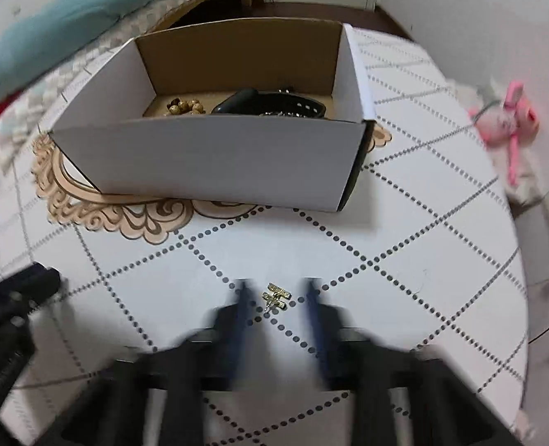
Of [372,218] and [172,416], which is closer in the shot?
[172,416]

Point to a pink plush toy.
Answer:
(509,120)

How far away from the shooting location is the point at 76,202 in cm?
16.0

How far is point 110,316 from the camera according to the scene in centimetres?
12.3

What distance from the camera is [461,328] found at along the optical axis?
111 mm

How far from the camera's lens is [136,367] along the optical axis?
0.062 m

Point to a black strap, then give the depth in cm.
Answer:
(274,103), 16.5 cm

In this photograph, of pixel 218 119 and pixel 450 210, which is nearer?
pixel 218 119

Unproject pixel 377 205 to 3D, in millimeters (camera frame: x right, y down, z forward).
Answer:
(64, -11, 149)

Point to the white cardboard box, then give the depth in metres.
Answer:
(217, 157), 0.114 metres

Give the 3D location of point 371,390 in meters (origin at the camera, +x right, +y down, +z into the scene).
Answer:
(0.026, 0.045, 0.054)

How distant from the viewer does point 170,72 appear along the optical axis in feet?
0.605

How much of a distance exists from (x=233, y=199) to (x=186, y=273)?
0.051 m

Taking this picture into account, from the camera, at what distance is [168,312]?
0.125 metres

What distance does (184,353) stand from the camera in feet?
0.233

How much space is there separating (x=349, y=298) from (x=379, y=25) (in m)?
1.976

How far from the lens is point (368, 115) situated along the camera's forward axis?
0.085 meters

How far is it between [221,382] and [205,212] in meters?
0.105

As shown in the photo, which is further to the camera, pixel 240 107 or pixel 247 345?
pixel 240 107

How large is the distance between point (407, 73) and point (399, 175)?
163 mm
